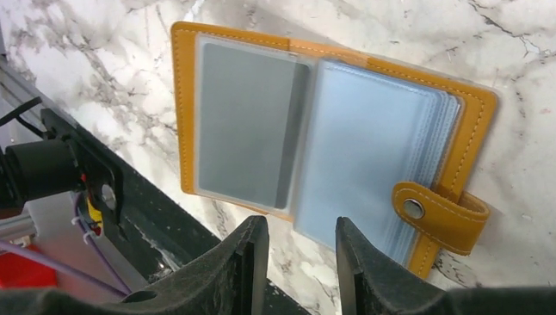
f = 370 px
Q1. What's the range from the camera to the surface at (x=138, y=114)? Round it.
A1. I'd say 0.34 m.

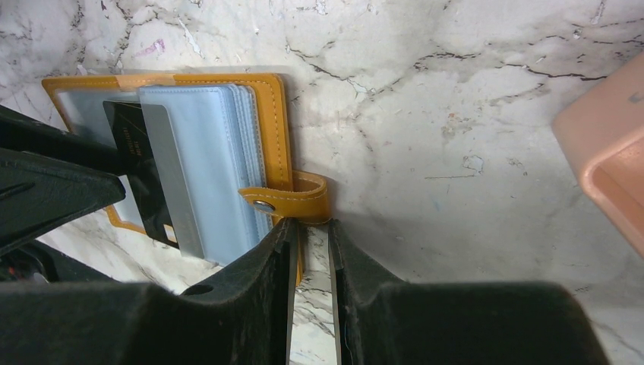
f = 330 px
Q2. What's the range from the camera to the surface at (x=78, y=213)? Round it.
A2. I'd say 0.16 m.

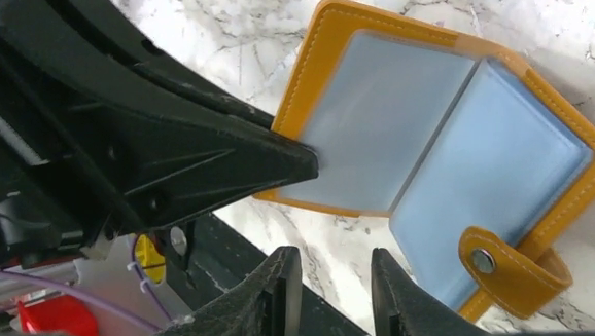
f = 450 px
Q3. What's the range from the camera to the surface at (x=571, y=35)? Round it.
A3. I'd say 0.17 m.

